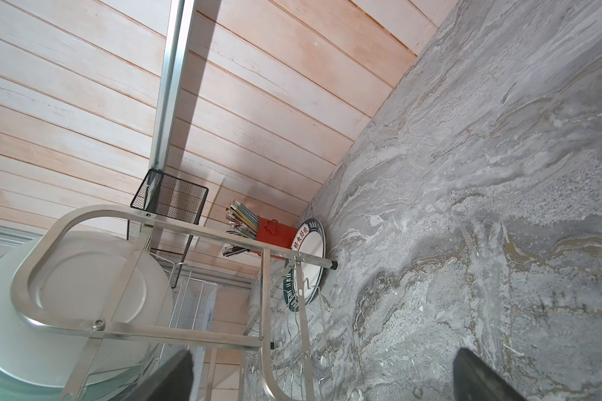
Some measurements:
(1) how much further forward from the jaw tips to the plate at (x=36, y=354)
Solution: Something like 10.9 cm.
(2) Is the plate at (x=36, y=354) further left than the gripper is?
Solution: Yes
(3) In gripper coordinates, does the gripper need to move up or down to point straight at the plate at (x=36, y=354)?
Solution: Go down.
